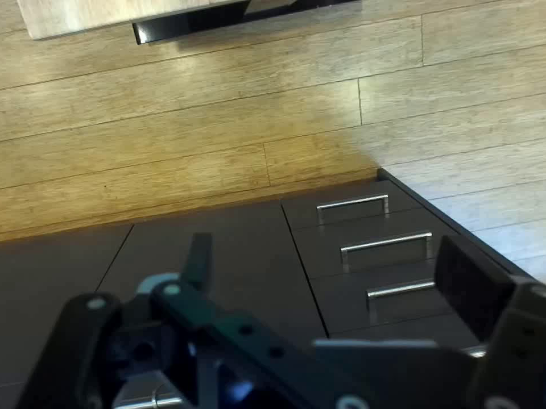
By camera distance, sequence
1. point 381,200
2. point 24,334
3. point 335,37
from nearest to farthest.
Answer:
point 24,334, point 381,200, point 335,37

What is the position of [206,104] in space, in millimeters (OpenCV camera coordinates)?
(-192, -286, 1186)

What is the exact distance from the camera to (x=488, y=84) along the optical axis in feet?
4.137

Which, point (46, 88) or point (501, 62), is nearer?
point (46, 88)

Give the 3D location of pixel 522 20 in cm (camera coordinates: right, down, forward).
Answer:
(68.8, -51.0, 120.4)

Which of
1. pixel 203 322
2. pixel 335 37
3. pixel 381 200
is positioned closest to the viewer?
pixel 203 322

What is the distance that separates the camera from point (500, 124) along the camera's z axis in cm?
131.0

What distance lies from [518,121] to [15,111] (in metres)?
1.472

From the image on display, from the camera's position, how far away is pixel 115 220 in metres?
1.269

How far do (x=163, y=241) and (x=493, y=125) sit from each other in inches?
40.69

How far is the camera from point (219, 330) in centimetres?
9.1

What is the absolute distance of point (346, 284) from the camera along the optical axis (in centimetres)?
72.7

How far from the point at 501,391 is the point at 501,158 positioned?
145.2 cm

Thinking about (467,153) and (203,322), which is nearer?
(203,322)

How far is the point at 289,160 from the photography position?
1.273m

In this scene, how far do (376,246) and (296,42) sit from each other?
650 millimetres

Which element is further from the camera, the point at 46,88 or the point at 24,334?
the point at 46,88

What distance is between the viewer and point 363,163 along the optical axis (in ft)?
4.292

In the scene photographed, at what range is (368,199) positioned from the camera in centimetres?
101.4

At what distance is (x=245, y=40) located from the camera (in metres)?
1.140

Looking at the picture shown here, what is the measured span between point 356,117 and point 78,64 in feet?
2.630

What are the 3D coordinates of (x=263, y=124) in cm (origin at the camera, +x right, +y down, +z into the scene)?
(-2.9, -23.5, 122.6)

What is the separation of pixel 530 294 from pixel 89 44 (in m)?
1.217
